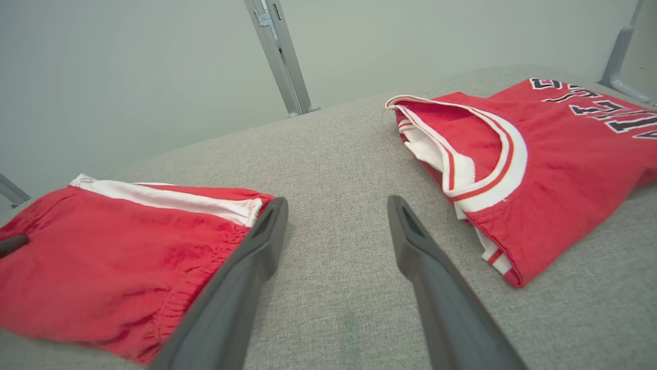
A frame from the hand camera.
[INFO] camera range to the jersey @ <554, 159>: 165 mm
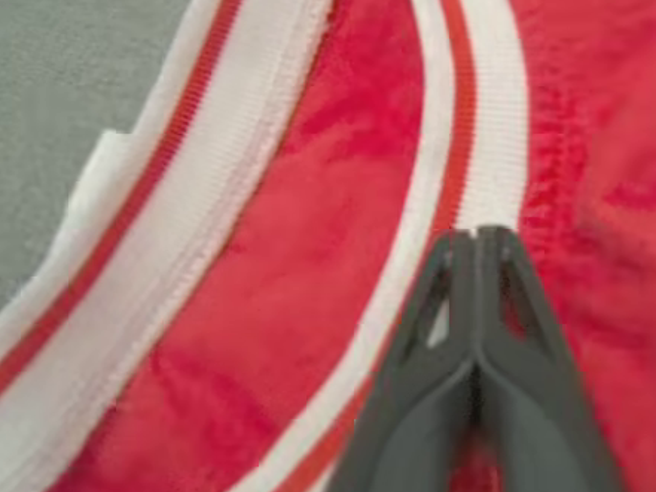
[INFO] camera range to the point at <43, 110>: 221 mm
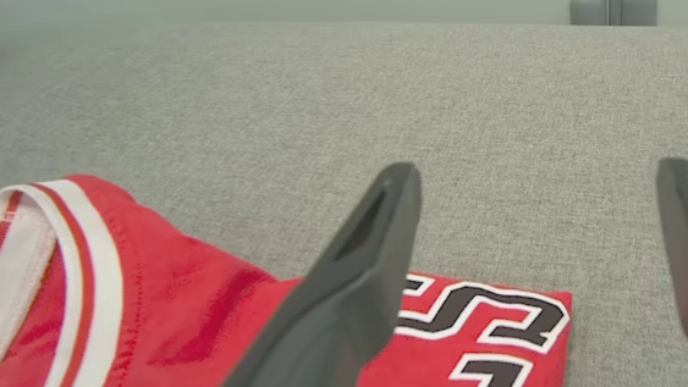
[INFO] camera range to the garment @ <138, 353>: 204 mm
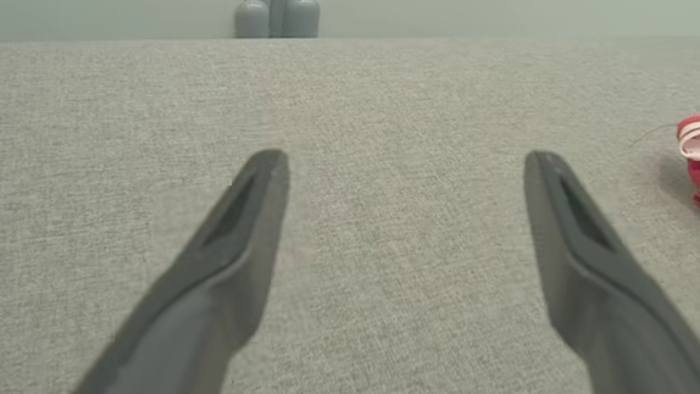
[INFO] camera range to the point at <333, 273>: 213 mm
